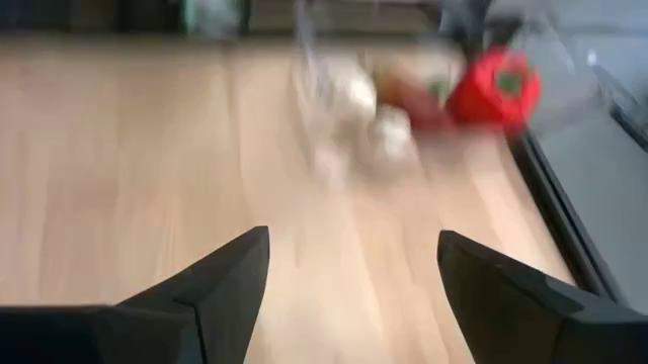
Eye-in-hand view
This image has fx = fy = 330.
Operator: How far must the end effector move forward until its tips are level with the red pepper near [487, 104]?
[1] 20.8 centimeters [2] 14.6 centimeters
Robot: [1] 20.8 centimeters
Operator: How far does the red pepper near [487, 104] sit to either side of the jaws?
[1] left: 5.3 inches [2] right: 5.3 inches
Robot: [2] right: 5.3 inches
